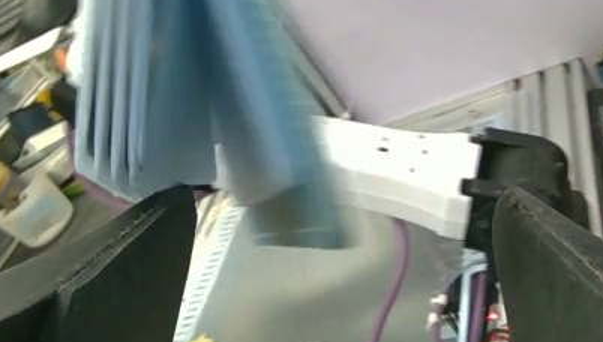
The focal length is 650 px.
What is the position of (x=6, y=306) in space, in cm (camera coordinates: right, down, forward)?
(-3.6, 1.6, 8.3)

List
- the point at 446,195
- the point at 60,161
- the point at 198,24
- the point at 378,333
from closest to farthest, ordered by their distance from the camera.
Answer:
the point at 198,24
the point at 446,195
the point at 378,333
the point at 60,161

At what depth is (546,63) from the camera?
0.727 meters

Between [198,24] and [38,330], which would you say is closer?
[38,330]

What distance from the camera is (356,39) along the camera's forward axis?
30.35 inches

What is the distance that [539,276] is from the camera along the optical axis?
0.113 metres

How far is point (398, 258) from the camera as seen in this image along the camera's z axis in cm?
65.3

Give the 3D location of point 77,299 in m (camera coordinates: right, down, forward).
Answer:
(-0.030, 0.017, 0.091)

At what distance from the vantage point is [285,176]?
108mm

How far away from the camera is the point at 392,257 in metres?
0.660

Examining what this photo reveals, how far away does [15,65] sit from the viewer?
609 millimetres

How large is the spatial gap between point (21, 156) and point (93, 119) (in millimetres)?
3966

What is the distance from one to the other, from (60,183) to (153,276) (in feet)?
12.697

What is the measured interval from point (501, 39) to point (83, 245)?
686mm

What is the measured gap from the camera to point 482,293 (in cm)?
55.5

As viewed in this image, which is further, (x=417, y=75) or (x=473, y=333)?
(x=417, y=75)

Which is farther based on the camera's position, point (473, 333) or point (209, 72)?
point (473, 333)

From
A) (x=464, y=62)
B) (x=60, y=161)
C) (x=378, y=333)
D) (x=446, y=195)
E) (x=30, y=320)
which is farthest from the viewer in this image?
(x=60, y=161)

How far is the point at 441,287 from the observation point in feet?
1.944

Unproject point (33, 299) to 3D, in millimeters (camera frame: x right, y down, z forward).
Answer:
(-33, 16, 86)

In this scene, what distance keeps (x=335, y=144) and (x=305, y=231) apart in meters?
0.357

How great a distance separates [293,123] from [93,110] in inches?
1.73

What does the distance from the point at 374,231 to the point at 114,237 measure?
606 mm
